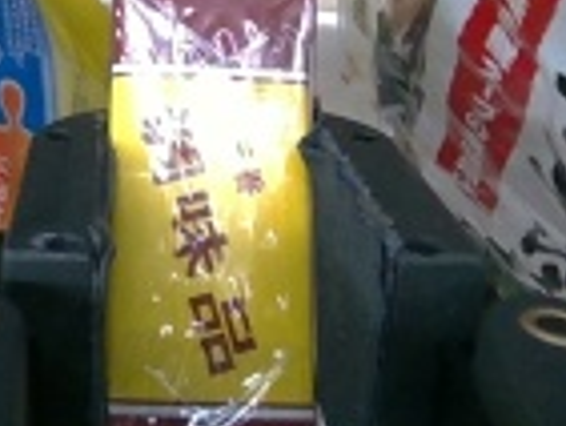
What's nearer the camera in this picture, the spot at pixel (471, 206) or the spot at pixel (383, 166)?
spot at pixel (383, 166)
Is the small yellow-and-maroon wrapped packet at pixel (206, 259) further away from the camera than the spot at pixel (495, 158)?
no
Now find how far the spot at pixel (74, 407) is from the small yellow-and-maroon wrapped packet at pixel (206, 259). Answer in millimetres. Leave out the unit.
24
